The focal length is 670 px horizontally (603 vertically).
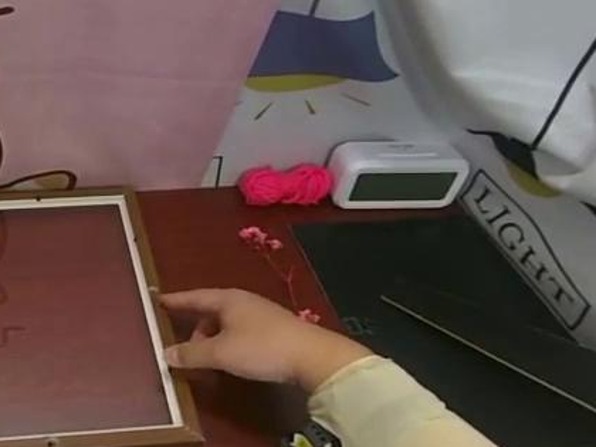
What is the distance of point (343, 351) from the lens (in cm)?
52.9

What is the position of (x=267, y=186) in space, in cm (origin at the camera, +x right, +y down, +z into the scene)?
(-3.3, -4.5, 78.3)

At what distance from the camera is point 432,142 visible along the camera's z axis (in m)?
0.834

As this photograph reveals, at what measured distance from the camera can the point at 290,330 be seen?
0.528 metres

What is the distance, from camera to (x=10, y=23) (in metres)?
0.522

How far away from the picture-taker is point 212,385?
1.962ft

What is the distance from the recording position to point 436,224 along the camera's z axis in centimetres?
86.7

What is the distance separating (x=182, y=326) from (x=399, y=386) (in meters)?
0.211

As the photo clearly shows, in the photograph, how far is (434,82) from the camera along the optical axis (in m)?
0.758

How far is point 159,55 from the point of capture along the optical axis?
23.73 inches

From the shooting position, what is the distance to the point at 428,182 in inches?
32.91

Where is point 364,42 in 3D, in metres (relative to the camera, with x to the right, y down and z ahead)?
(0.059, -0.189, 0.680)

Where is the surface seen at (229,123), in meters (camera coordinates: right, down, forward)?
(-0.070, -0.118, 0.725)

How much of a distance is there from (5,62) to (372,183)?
433 millimetres

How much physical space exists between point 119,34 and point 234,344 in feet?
1.006
